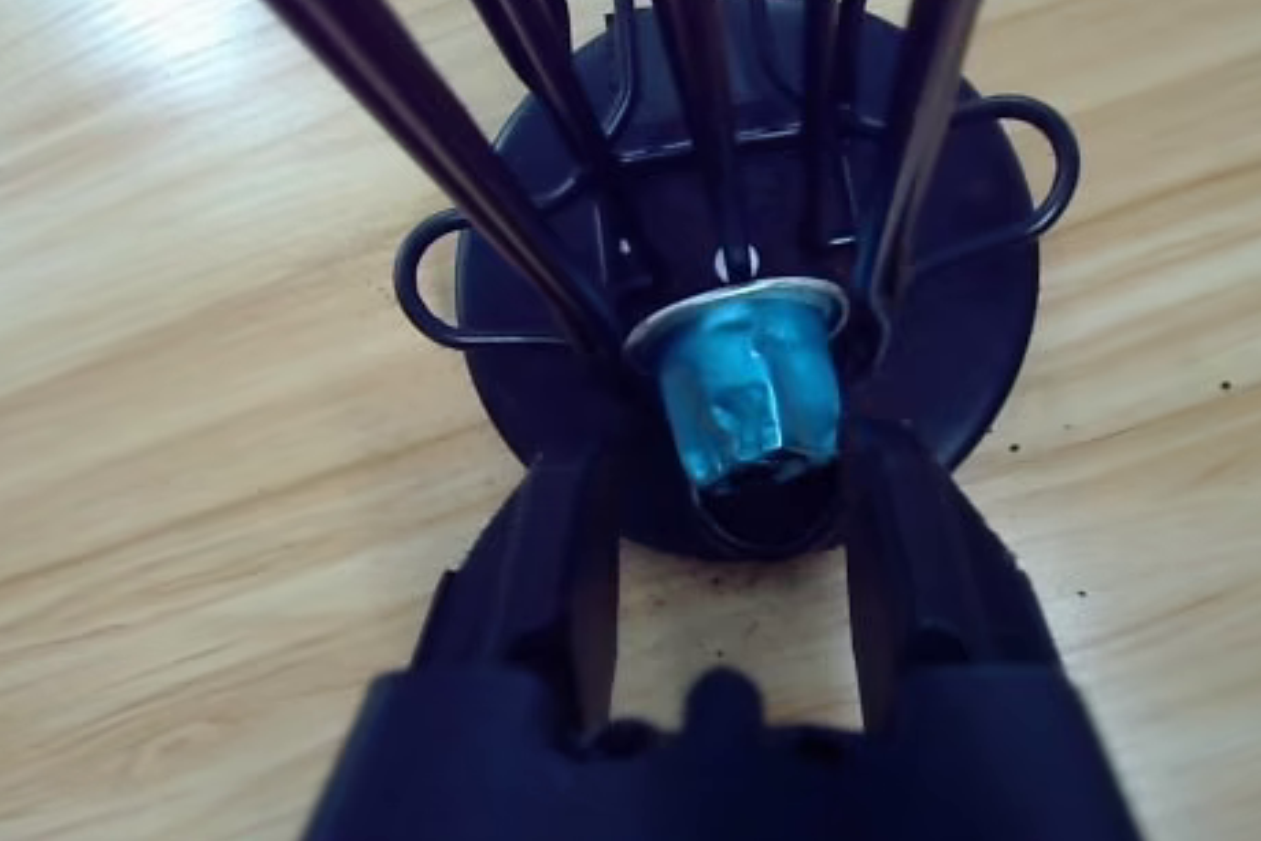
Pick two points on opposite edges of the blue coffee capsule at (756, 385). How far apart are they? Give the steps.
Physical size ≈ 3.0 cm
Endpoints: (724, 289), (787, 478)
Size in the image = √((787 − 724)² + (478 − 289)²) = 199 px
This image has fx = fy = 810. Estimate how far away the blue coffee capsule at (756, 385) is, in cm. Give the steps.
Depth = focal length × physical size / size in the image = 810 × 3.0 / 199 = 12.2 cm
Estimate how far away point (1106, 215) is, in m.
0.16
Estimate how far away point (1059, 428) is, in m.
0.15
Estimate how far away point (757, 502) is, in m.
0.14
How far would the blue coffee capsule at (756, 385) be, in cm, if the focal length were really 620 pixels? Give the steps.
Depth = focal length × physical size / size in the image = 620 × 3.0 / 199 = 9.3 cm
